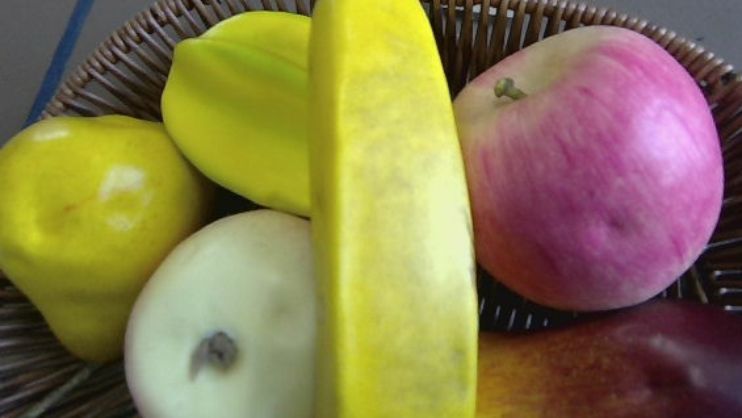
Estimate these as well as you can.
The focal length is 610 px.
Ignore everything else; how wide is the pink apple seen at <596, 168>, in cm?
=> approx. 6.6 cm
